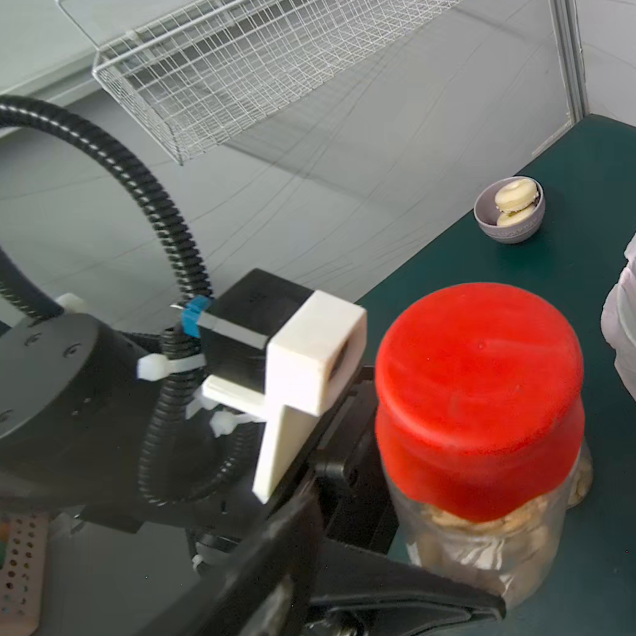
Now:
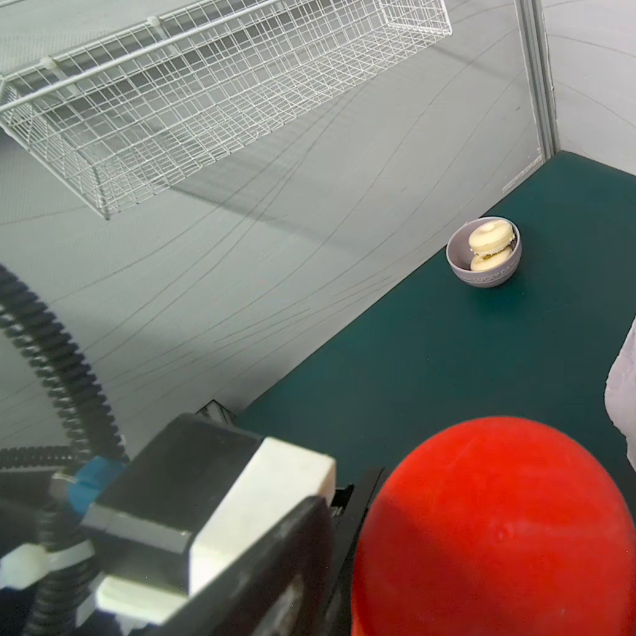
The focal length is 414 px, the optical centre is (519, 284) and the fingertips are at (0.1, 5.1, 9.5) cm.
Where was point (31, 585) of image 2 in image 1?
[158, 380]
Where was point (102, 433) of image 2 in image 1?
[200, 284]
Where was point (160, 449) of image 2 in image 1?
[243, 287]
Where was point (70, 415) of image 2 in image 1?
[179, 268]
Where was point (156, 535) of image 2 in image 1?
[245, 335]
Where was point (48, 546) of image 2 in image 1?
[169, 355]
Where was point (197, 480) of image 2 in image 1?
[270, 308]
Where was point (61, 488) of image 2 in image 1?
[176, 315]
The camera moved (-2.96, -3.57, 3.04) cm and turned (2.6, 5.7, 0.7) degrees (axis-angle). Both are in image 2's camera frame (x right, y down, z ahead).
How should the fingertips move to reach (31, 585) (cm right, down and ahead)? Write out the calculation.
Same point in image 1: (158, 380)
Lens distortion: small
Without the rotation = (158, 380) rotated by (-2.6, -5.7, -0.7) degrees = (74, 416)
Shift in y = 416 - 585 = -169 px
Pixels from centre = 416 - 284 = 132 px
Depth = (focal length * move down - pixels from centre * move ahead) / shift = (414 * (-3.57) - 132 * 3.04) / (-169) = (-1477.98 - 401.28) / (-169) = -1879.26 / (-169) = 11.1 cm
Right of the camera: about -13.1 cm
Down from the camera: about 7.5 cm
Offset = (right, down, depth) - fingertips = (-13.1, 7.5, 11.1) - (0.1, 5.1, 9.5) = (-13.2, 2.4, 1.6) cm
Would the fingertips close on that exact spot? no
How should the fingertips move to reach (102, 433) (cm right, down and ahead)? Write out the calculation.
Same point in image 1: (200, 284)
Lens distortion: small
Without the rotation = (200, 284) rotated by (-2.6, -5.7, -0.7) degrees = (128, 308)
Shift in y = 308 - 433 = -125 px
Pixels from centre = 308 - 284 = 24 px
Depth = (focal length * move down - pixels from centre * move ahead) / shift = (414 * (-3.57) - 24 * 3.04) / (-125) = (-1477.98 - 72.96) / (-125) = -1550.94 / (-125) = 12.4 cm
Right of the camera: about -12.6 cm
Down from the camera: about 4.2 cm
Offset = (right, down, depth) - fingertips = (-12.6, 4.2, 12.4) - (0.1, 5.1, 9.5) = (-12.7, -0.9, 2.9) cm
Would the fingertips close on that exact spot? no
